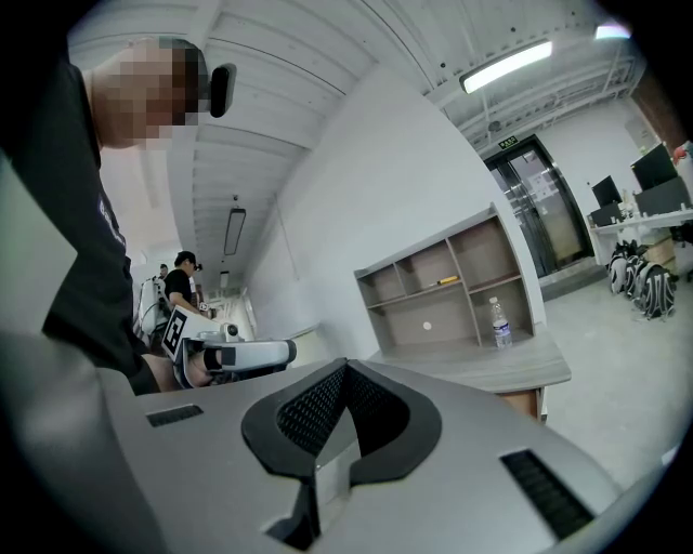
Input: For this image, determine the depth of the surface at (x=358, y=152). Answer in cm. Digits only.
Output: 105.1
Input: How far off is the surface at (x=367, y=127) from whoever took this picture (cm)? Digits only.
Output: 96.3
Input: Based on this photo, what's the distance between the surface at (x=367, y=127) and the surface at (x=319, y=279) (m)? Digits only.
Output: 1.358
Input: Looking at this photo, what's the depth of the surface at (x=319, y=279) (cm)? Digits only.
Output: 156.3
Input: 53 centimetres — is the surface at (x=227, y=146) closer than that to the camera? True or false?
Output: false
